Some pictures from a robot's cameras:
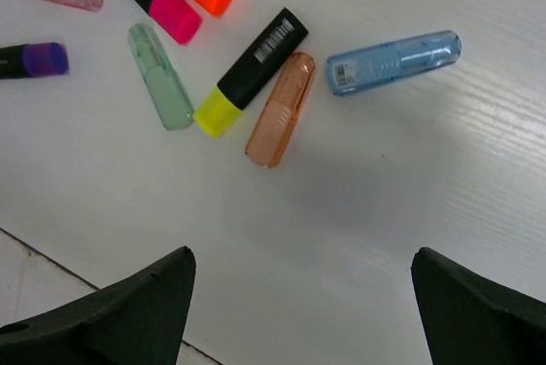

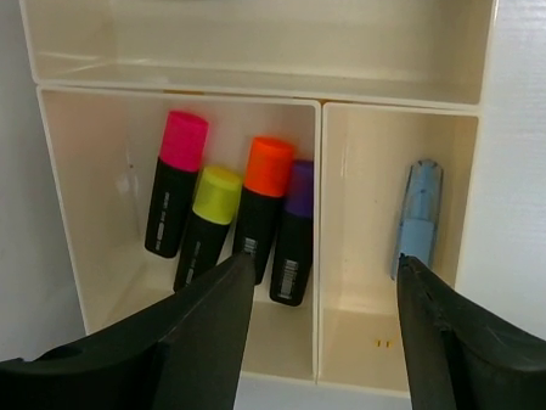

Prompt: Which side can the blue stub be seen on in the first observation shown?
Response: right

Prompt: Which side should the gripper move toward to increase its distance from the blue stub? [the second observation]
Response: left

